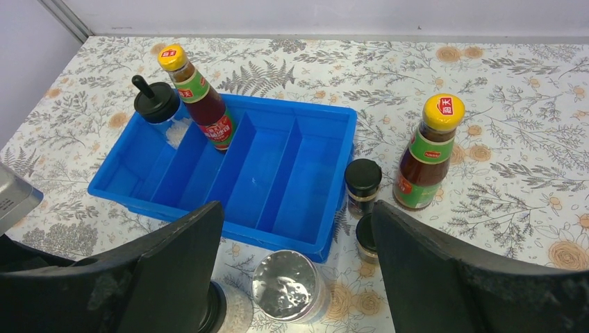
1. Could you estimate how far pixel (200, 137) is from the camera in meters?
Approximately 0.502 m.
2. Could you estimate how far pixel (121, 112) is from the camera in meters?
Approximately 0.611 m.
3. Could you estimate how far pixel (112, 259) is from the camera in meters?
Approximately 0.076 m.
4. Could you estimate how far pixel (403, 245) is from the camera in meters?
Approximately 0.104 m.
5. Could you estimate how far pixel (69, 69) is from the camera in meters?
Approximately 0.716 m.
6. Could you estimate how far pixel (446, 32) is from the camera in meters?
Approximately 0.550 m.
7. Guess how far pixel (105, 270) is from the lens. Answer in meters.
Approximately 0.064 m.
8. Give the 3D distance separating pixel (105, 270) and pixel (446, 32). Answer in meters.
Approximately 0.642 m.
